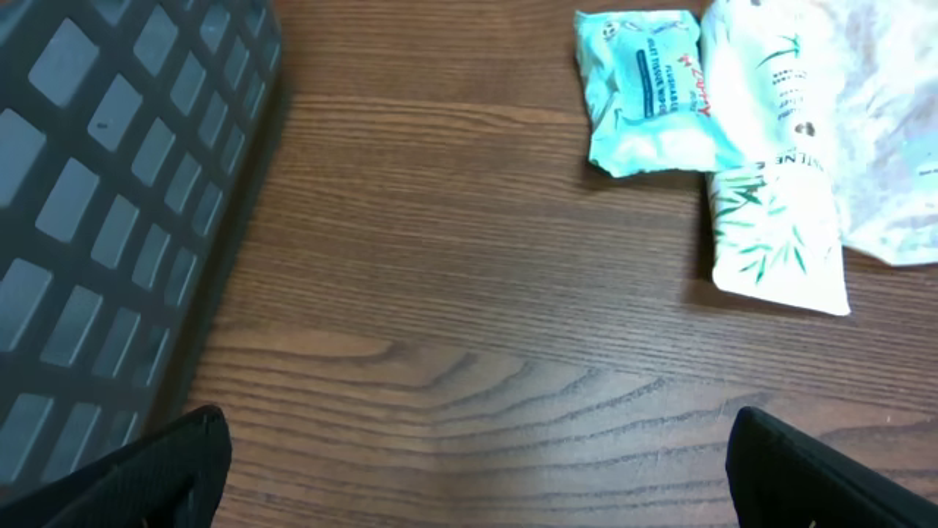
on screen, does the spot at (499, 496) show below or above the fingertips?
Below
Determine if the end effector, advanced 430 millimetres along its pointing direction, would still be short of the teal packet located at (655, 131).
Nope
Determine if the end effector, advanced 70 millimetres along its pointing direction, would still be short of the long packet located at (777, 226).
Yep
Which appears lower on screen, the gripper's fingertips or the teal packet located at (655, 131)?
The gripper's fingertips
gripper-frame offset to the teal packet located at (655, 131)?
Right by 9.8 centimetres, up by 2.5 centimetres, forward by 18.6 centimetres
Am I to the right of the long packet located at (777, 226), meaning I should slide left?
Nope
